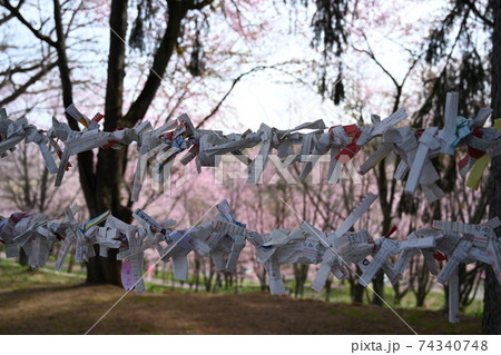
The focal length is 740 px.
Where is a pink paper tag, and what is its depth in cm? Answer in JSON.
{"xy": [127, 275], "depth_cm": 152.9}
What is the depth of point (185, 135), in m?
1.52
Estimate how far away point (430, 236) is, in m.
1.38
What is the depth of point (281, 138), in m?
1.48
